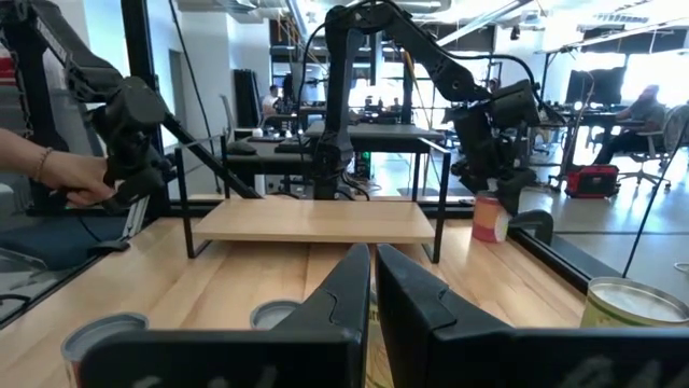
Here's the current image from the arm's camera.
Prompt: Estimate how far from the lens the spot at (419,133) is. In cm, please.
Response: 115.6 centimeters

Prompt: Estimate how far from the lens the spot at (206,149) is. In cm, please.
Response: 71.4 centimeters

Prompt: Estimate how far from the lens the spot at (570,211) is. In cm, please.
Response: 356.2 centimeters

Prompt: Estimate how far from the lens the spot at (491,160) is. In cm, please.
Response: 58.7 centimeters

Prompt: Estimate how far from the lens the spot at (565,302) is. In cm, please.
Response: 46.1 centimeters

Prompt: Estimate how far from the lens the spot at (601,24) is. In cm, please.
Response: 439.2 centimeters

